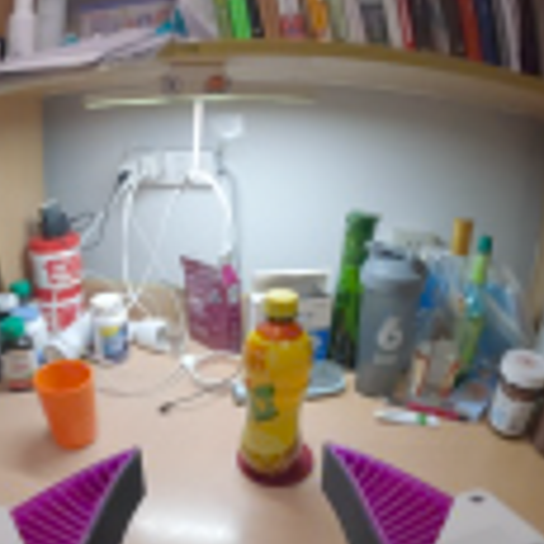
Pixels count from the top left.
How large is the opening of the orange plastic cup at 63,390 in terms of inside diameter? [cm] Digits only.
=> 6.8
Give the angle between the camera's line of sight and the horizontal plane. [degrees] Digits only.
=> 18
